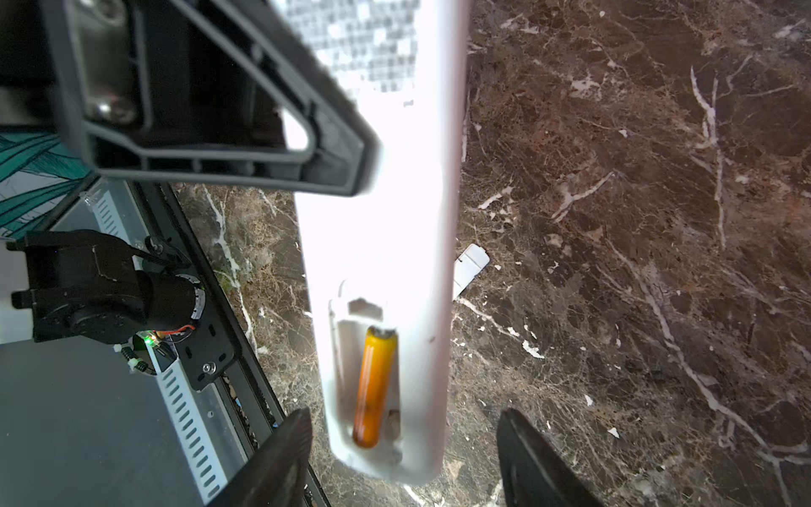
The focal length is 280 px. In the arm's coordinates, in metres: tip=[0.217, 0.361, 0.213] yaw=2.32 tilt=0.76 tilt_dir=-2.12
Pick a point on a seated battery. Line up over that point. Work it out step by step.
Seated battery: at (374, 391)
Spot straight below the gripper: (401, 422)
Gap right in the picture: about -0.007 m
Gap up in the picture: about 0.010 m
Picture right, in the arm's axes = (cos(yaw), sin(yaw)) = (cos(2.32), sin(2.32)) = (-0.681, 0.732)
Picture up, in the arm's axes = (-sin(yaw), cos(yaw)) = (-0.732, -0.681)
Move = gap right * picture right + gap up * picture up = -0.007 * (-0.681, 0.732) + 0.010 * (-0.732, -0.681) = (-0.003, -0.012) m
New position = tip + move = (0.217, 0.361) + (-0.003, -0.012) = (0.214, 0.349) m
Length of the move = sqrt((-0.003)^2 + (-0.012)^2) = 0.012 m
Lined up already (within 0.02 m)? 0.012 < 0.02, so yes
